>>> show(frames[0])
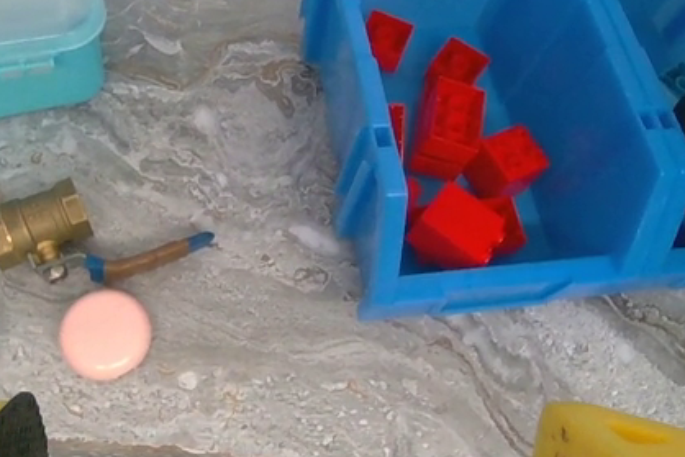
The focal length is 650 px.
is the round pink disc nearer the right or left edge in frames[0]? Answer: Left.
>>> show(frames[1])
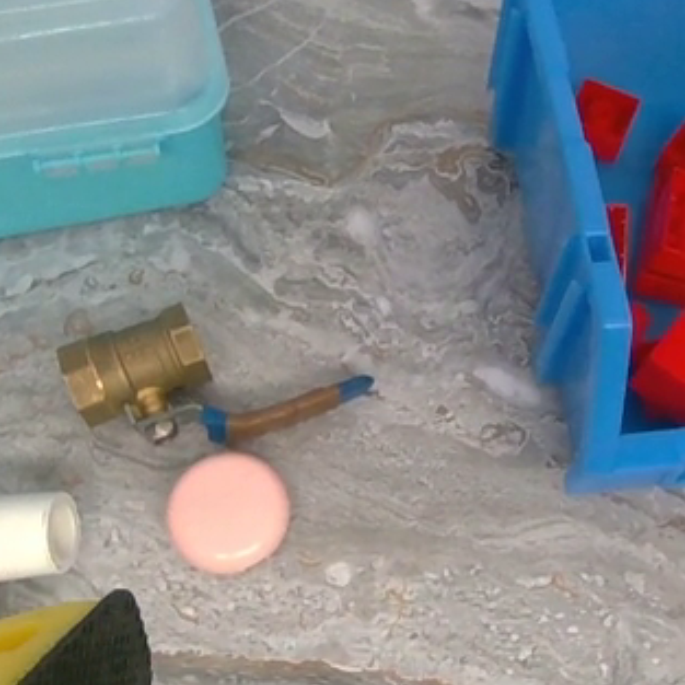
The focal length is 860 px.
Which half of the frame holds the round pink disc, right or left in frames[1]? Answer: Left.
